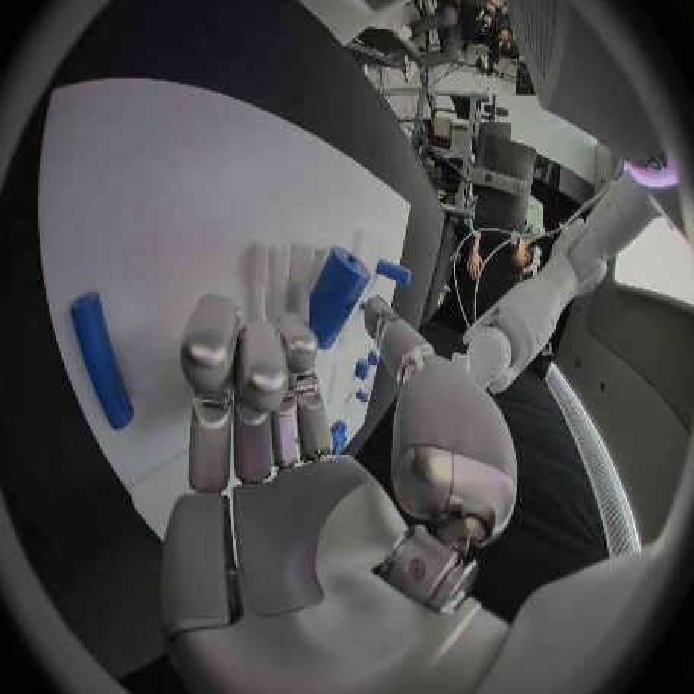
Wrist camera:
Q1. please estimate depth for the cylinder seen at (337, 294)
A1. around 151 millimeters

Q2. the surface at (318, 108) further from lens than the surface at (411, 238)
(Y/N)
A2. N

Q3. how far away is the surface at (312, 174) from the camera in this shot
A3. around 128 millimeters

